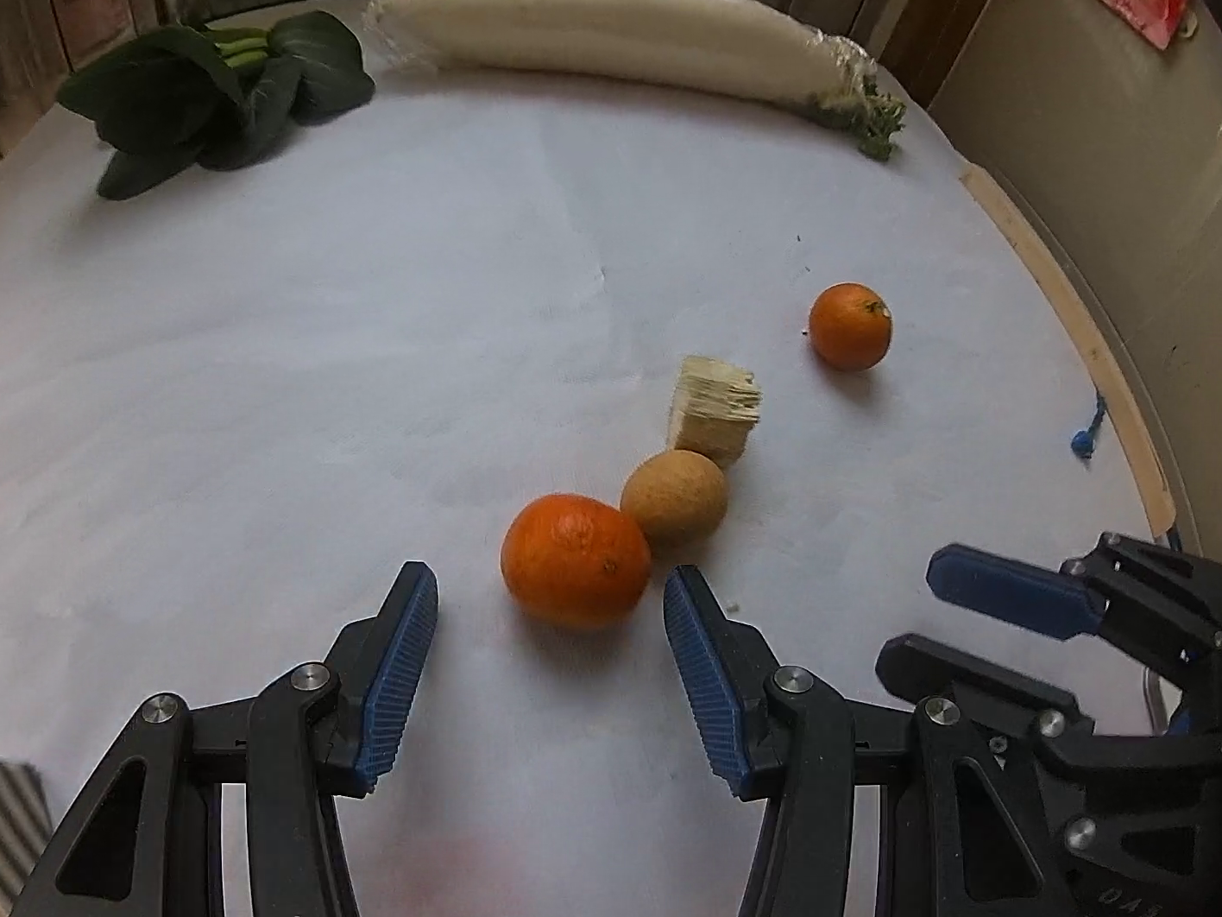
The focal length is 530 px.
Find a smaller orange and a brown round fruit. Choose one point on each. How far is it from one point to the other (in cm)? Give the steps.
Smaller orange: pixel (851, 325), depth ≈ 15.8 cm
Brown round fruit: pixel (674, 501), depth ≈ 12.4 cm
Gap across the image ≈ 9.2 cm
Depth gap = 15.8 - 12.4 = 3.4 cm
Total distance = √(gap across the image² + depth gap²) = √(9.2² + 3.4²) = 9.8 cm
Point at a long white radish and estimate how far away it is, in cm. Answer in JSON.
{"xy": [616, 34], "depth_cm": 21.8}
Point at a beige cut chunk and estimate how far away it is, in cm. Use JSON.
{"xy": [715, 410], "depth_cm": 13.0}
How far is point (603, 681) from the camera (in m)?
0.12
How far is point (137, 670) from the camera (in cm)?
10.6
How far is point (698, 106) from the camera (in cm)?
25.2
